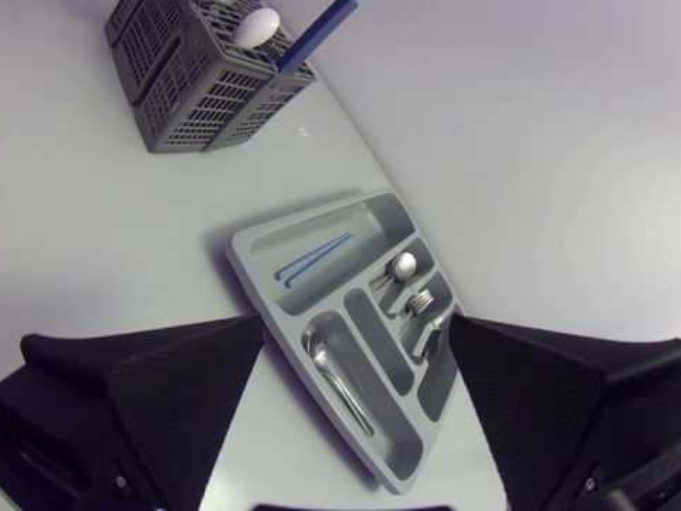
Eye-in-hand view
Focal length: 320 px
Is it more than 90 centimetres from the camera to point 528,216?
no

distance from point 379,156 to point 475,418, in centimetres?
About 61.0 centimetres apart.

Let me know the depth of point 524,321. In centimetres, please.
Looks like 70.0 centimetres.

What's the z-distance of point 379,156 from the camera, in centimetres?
74.1 centimetres.

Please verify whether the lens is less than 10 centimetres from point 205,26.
no

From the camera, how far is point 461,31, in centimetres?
Maybe 56.6 centimetres.

